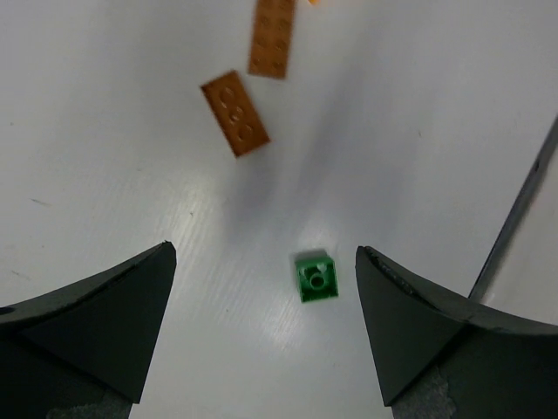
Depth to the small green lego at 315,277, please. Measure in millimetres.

292

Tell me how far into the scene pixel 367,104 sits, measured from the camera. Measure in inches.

11

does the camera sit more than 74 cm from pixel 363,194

no

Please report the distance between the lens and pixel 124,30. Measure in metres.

0.27

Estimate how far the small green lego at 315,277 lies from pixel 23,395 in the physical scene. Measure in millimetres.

241

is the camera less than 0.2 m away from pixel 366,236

no

